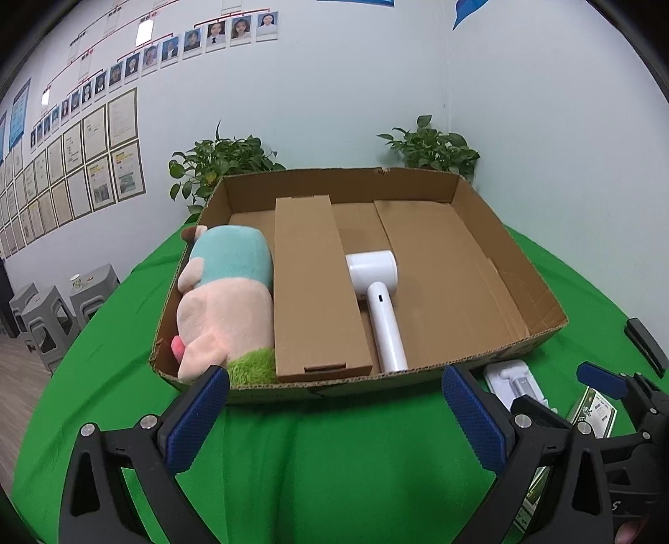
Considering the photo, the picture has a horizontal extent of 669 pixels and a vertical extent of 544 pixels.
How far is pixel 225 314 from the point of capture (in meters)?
0.23

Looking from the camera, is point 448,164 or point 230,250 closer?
point 230,250

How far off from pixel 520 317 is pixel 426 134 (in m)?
1.09

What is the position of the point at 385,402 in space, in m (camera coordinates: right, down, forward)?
(0.062, 0.133, 0.263)

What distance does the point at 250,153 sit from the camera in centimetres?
109.0

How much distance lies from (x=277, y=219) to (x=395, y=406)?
29.5 centimetres

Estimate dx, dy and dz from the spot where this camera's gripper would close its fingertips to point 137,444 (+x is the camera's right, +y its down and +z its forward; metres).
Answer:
(-0.061, 0.016, -0.079)

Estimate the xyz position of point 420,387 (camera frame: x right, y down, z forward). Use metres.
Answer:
(0.108, 0.122, 0.274)

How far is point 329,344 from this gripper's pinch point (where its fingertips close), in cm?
11.2

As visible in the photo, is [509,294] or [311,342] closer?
[311,342]

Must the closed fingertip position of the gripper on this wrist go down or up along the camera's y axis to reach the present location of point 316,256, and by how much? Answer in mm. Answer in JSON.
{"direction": "up", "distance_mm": 69}

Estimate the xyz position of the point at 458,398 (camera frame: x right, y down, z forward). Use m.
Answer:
(0.055, 0.049, 0.093)

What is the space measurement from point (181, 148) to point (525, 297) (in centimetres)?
152.1

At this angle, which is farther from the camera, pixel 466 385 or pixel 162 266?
pixel 162 266

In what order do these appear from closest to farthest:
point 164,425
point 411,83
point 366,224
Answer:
point 164,425, point 366,224, point 411,83

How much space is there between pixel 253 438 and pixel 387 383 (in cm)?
15.0

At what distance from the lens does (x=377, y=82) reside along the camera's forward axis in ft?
3.19

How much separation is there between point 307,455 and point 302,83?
136.4cm

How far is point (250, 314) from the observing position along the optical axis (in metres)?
0.24

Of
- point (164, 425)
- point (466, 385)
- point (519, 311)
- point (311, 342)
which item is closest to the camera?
point (164, 425)

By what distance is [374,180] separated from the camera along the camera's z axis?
0.48 m

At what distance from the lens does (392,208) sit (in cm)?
50.2

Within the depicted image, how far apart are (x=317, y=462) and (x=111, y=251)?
191.3 centimetres

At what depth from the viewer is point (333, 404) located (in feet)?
0.87

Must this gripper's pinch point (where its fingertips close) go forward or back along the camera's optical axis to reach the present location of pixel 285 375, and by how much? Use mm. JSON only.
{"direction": "forward", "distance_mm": 89}

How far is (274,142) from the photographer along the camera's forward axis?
111.5 cm

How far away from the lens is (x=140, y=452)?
0.161ft
